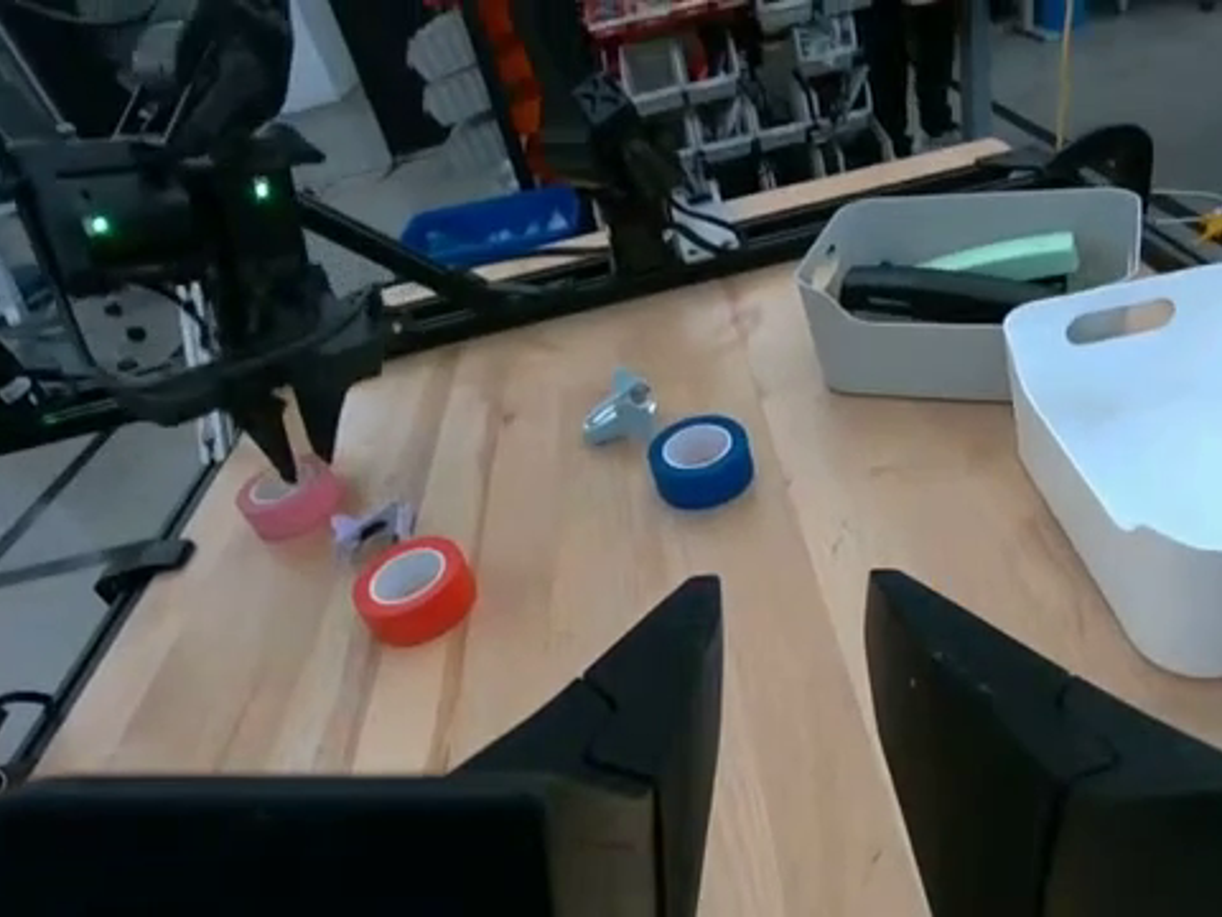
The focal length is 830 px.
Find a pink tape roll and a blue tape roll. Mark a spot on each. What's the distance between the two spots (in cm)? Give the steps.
Pink tape roll: at (286, 510), depth: about 53.8 cm
Blue tape roll: at (698, 454), depth: about 50.4 cm
Offset across the image: about 27.3 cm
Depth offset = 53.8 - 50.4 = 3.4 cm
Distance = sqrt(offset across the image^2 + depth offset^2) = sqrt(27.3^2 + 3.4^2) = 27.5 cm
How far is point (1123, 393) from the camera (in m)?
0.45
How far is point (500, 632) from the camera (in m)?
0.43
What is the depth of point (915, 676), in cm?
8.5
